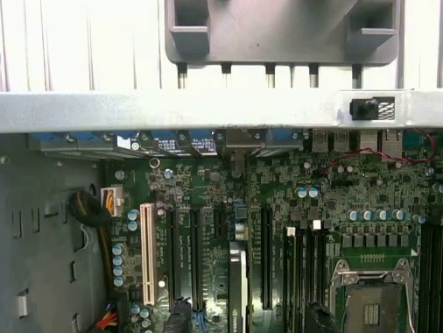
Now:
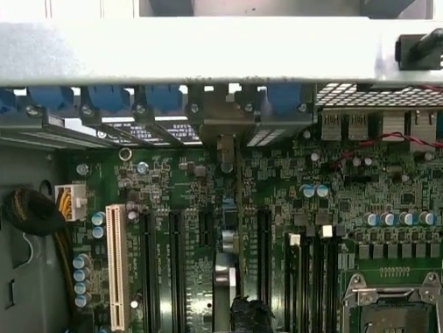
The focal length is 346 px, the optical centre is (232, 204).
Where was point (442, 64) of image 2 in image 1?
[379, 116]
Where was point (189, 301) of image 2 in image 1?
[205, 282]
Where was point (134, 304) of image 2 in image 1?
[161, 284]
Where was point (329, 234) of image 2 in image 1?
[318, 227]
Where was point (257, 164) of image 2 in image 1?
[261, 171]
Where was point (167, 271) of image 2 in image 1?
[188, 257]
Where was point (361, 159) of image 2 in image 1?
[344, 167]
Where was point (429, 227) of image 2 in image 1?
[400, 222]
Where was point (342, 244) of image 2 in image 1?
[329, 236]
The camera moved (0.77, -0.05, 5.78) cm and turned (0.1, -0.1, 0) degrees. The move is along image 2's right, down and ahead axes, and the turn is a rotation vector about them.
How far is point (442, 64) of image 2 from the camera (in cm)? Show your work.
Match in image 1: (379, 116)
Lens distortion: small
Corrected for the turn = (379, 116) rotated by (-0.1, 0.1, 0) degrees = (380, 117)
Shift in x = 380 − 442 = -62 px
Pixels from centre = 380 − 232 = 148 px
Depth = (focal length × move right − pixels from centre × move ahead) / shift = (346 × 0.77 − 148 × 5.78) / (-62) = (266.42 − 855.44) / (-62) = -589.02 / (-62) = 9.5 cm
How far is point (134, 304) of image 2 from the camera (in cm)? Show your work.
Match in image 1: (161, 284)
Lens distortion: small
Corrected for the turn = (161, 284) rotated by (-0.1, 0.1, 0) degrees = (162, 285)
Shift in x = 162 − 134 = 28 px
Pixels from centre = 162 − 232 = -70 px
Depth = (focal length × move right − pixels from centre × move ahead) / shift = (346 × 0.77 − (-70) × 5.78) / 28 = (266.42 − (-404.6)) / 28 = 671.02 / 28 = 24.0 cm
